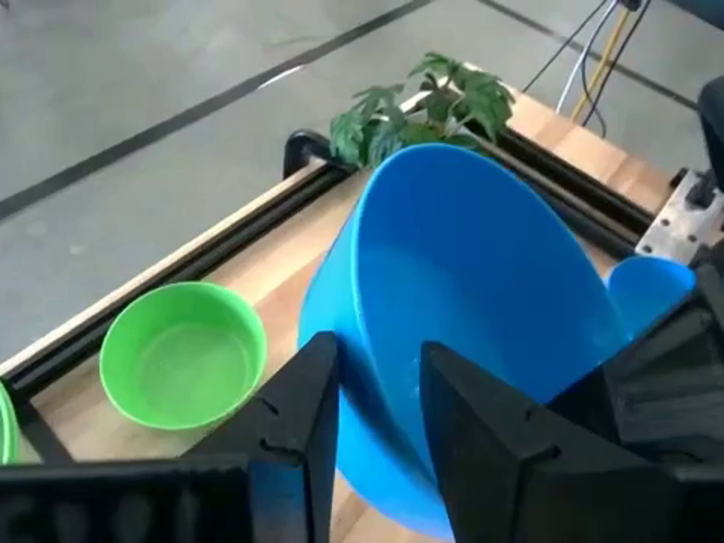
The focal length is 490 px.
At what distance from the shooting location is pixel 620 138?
2175mm

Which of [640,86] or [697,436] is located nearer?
[697,436]

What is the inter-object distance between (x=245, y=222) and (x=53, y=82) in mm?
1889

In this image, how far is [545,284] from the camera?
0.189 metres

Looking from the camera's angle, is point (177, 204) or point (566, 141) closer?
point (566, 141)

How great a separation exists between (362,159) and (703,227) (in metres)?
0.376

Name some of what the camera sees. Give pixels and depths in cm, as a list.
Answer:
- green bowl [181, 355]: 39.2 cm

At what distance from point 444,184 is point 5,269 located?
1.571 m

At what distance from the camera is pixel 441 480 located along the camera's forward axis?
0.091 metres

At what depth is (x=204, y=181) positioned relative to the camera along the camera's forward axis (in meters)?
1.639

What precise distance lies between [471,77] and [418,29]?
7.288 feet

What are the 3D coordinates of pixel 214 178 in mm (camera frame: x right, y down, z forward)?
(-505, -318, 1655)

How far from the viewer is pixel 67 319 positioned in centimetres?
127.4

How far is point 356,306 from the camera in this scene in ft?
0.351

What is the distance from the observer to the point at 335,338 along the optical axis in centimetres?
10.7

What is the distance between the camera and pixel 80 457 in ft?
1.118

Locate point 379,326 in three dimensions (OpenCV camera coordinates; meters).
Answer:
(0.006, 0.019, 0.166)

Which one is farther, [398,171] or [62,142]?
[62,142]
